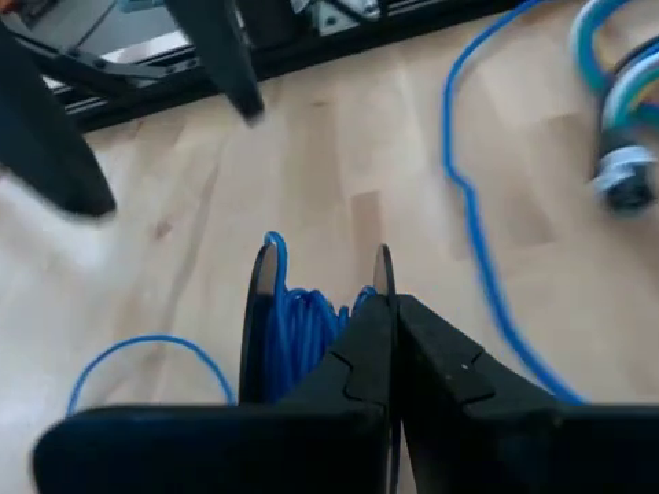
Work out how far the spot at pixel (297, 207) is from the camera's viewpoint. about 24.6 cm
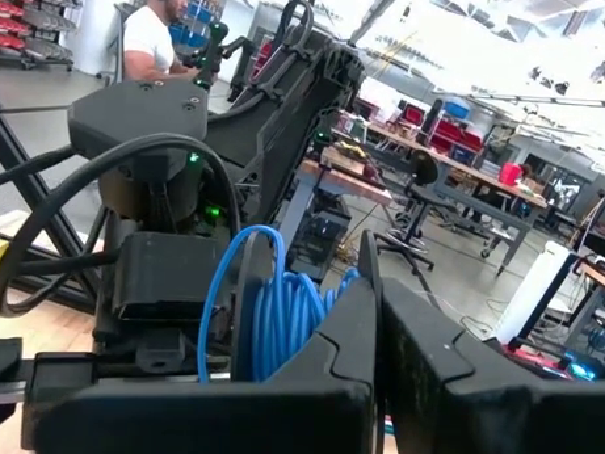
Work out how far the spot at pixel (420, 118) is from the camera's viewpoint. about 493.4 cm
